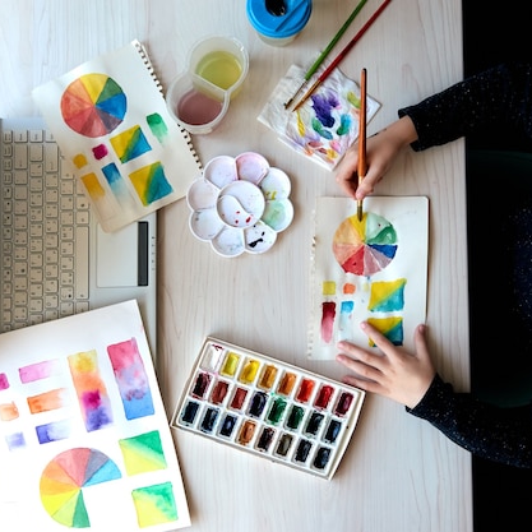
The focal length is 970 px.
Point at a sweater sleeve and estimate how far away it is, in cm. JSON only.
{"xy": [510, 112], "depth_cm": 123.1}
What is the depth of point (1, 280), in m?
1.21
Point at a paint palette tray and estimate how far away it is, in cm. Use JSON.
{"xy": [268, 408], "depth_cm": 118.5}
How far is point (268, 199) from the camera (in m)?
1.21
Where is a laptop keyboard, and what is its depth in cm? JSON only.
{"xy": [42, 232], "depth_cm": 121.2}
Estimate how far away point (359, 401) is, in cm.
118.1
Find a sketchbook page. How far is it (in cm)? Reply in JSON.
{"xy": [120, 135], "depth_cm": 121.2}
